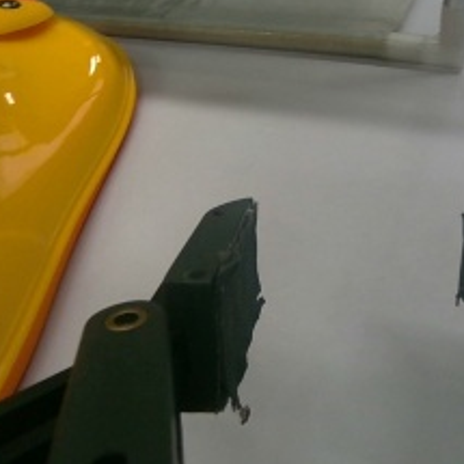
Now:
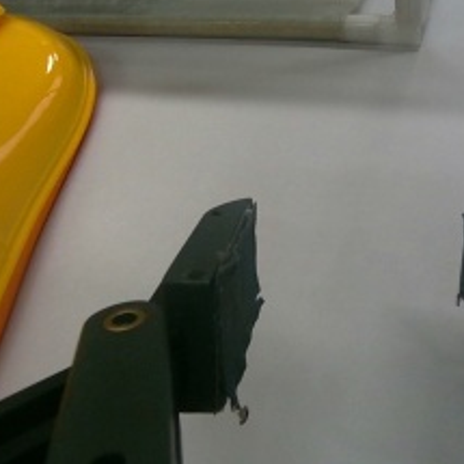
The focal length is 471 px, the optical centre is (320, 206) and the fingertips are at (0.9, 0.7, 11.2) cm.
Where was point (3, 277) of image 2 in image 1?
[43, 280]
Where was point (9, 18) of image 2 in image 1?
[56, 20]
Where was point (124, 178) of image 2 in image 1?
[160, 184]
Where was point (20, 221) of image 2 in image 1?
[61, 224]
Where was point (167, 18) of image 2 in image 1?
[208, 25]
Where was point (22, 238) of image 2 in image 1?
[63, 242]
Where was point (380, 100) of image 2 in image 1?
[416, 120]
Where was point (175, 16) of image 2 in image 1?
[217, 24]
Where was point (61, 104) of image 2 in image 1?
[102, 108]
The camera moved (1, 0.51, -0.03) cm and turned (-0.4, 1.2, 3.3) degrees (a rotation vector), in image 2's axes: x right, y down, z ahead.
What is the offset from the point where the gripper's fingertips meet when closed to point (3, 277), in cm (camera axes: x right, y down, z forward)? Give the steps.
In image 1: (43, 280)
Lens distortion: small
Without the rotation = (43, 280) rotated by (0.4, -1.2, -3.3) degrees = (35, 294)
Disparity in x = 35 − 3 = 32 px
Pixels from centre = 35 − 320 = -285 px
Depth = (focal length × move right − pixels from centre × move ahead) / disparity = (471 × 1 − (-285) × (-0.03)) / 32 = (471 − 8.55) / 32 = 462.45 / 32 = 14.5 cm
Right of the camera = (x − centre x) × depth / focal length = (3 − 320) × 14.5 / 471 = -9.8 cm
Down from the camera = (y − centre y) × depth / focal length = (277 − 206) × 14.5 / 471 = 2.2 cm
From the fingertips = (right, down, depth) − fingertips = (-9.8, 2.2, 14.5) − (0.9, 0.7, 11.2) = (-10.7, 1.5, 3.3) cm
Would the fingertips close on that exact spot? no
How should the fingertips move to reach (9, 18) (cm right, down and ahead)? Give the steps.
In image 1: (56, 20)
Lens distortion: small
Without the rotation = (56, 20) rotated by (0.4, -1.2, -3.3) degrees = (32, 30)
Disparity in x = 32 − 9 = 23 px
Pixels from centre = 32 − 320 = -288 px
Depth = (focal length × move right − pixels from centre × move ahead) / disparity = (471 × 1 − (-288) × (-0.03)) / 23 = (471 − 8.64) / 23 = 462.36 / 23 = 20.1 cm
Right of the camera = (x − centre x) × depth / focal length = (9 − 320) × 20.1 / 471 = -13.3 cm
Down from the camera = (y − centre y) × depth / focal length = (18 − 206) × 20.1 / 471 = -8.0 cm
From the fingertips = (right, down, depth) − fingertips = (-13.3, -8.0, 20.1) − (0.9, 0.7, 11.2) = (-14.2, -8.7, 8.9) cm
Would the fingertips close on that exact spot? no
